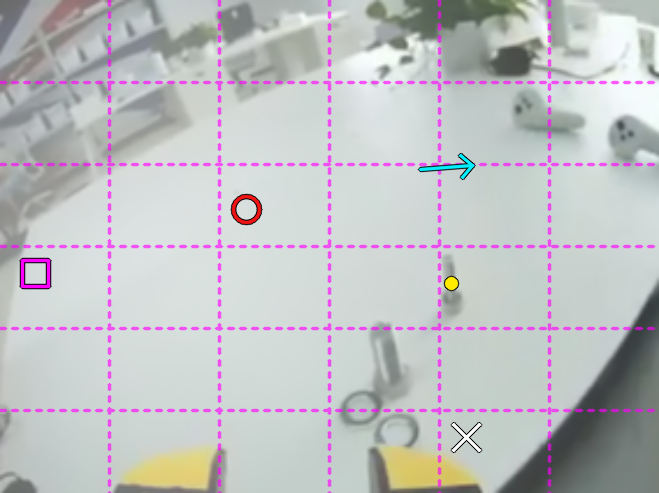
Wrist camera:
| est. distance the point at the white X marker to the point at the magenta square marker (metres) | 0.841 |
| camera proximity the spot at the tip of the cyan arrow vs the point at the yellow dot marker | point at the yellow dot marker |
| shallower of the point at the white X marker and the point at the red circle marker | point at the white X marker |
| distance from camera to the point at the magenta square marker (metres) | 0.698 |
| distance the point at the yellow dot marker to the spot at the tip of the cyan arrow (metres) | 0.279 |
